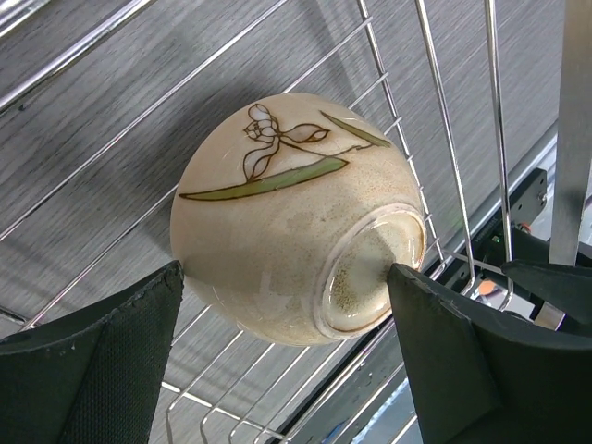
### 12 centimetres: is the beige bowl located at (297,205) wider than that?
no

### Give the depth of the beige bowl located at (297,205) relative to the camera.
~11.7 centimetres

